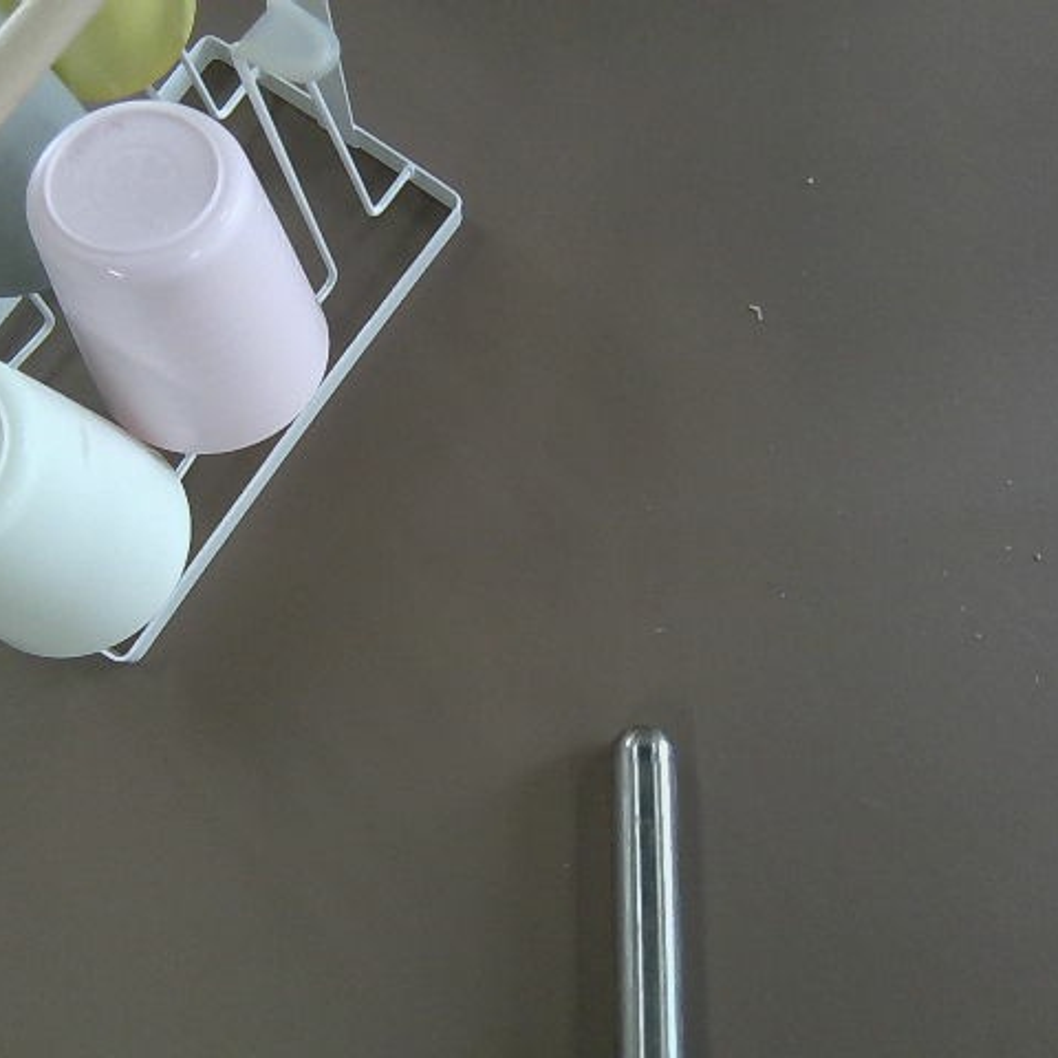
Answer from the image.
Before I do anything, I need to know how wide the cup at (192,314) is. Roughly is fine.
6 centimetres
